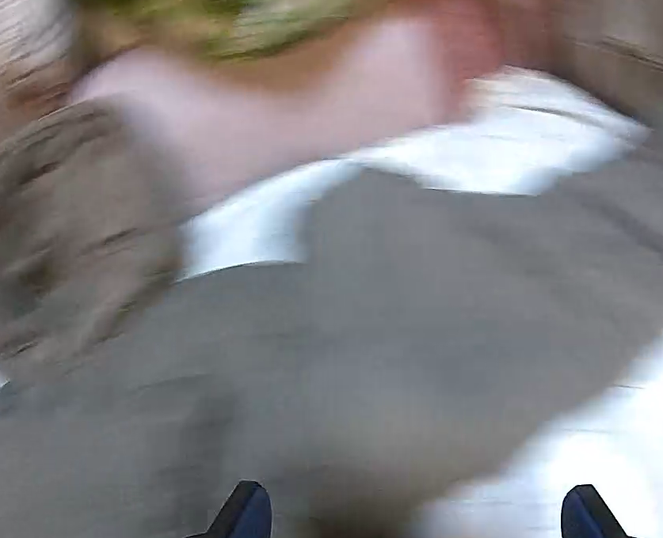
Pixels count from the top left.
Point [341, 211] has a depth from the camera of 372 mm.
When point [656, 220] and point [394, 163] are compared by distance to the camera, the closer is point [656, 220].
Of the two, point [407, 361] and point [548, 58], the farther is point [548, 58].
Along the camera's viewing axis, point [206, 483] is 226 mm out.
Measured from the camera, point [332, 496] is 198 mm away.
A straight line from point [206, 483] to point [548, 58] would be 522 mm long.
